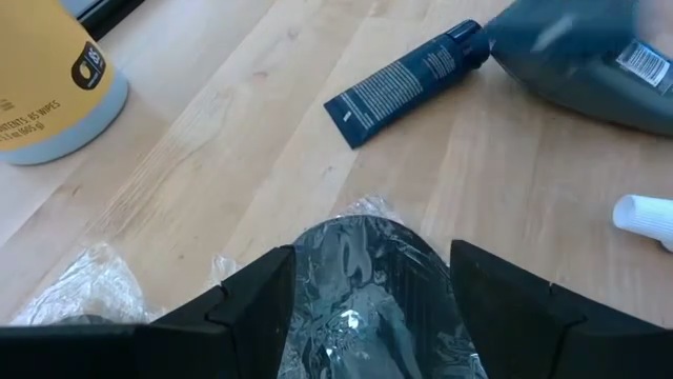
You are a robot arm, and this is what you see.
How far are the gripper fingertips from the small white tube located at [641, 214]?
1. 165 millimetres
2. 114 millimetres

2. 114 millimetres

